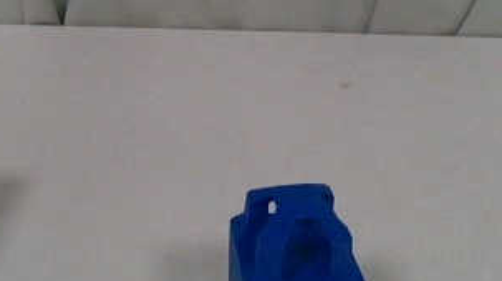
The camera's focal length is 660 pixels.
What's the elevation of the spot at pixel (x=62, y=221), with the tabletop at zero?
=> 0.0 cm.
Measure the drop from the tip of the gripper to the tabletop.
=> 18.3 cm.
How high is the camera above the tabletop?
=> 25.4 cm.
